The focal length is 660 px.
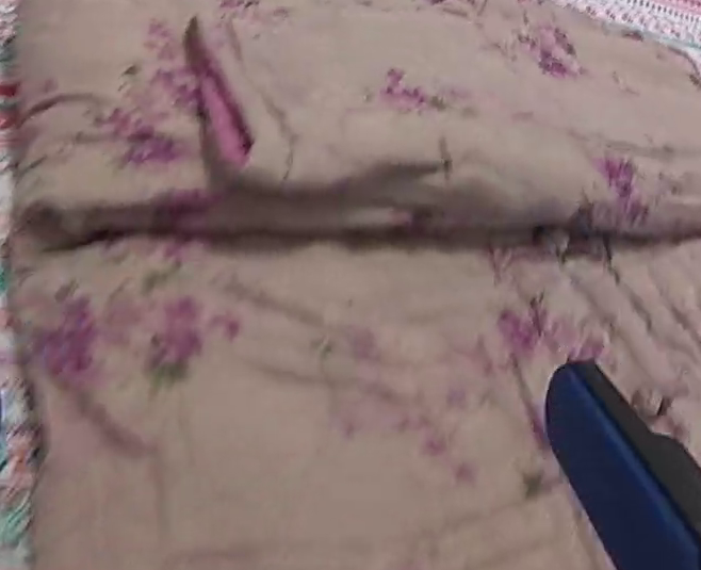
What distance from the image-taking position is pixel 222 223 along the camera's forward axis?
280mm

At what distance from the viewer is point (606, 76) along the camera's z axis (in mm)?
409

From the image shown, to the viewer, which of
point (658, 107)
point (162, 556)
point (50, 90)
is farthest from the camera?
point (658, 107)

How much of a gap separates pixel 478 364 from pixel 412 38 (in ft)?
0.634

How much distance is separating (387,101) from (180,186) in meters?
0.110

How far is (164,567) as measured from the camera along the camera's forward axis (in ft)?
0.654

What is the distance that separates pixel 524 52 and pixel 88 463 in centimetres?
34.7

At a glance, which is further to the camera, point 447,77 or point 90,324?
point 447,77

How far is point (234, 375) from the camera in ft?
0.819

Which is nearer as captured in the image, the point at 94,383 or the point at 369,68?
the point at 94,383

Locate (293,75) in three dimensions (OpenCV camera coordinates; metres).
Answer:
(-0.028, -0.104, 0.314)

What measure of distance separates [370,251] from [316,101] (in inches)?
2.98

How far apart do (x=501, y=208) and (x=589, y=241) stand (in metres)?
0.077

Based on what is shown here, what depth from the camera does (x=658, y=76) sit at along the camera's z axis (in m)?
0.436

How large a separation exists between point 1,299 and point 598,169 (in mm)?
315

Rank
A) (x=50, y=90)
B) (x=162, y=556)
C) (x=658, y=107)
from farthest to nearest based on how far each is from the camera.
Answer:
(x=658, y=107)
(x=50, y=90)
(x=162, y=556)

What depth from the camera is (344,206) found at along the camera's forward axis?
0.293 metres

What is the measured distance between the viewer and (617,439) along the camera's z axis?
0.308ft

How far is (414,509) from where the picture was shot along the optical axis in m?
0.239

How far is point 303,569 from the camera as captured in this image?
0.211 m

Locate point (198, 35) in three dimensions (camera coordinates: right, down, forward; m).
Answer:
(-0.081, -0.133, 0.327)

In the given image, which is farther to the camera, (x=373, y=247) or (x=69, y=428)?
(x=373, y=247)

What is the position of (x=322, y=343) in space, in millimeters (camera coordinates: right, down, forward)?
(-11, 24, 271)
